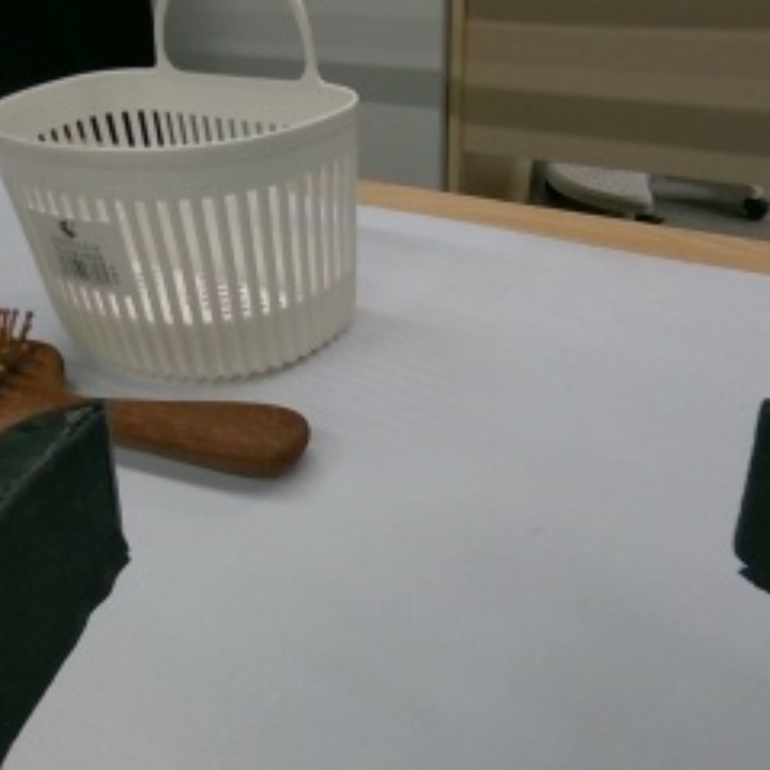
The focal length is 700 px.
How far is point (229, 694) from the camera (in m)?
0.18
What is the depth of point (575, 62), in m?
1.31
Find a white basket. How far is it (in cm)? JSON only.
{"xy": [178, 171], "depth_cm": 23.9}
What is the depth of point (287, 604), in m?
0.20
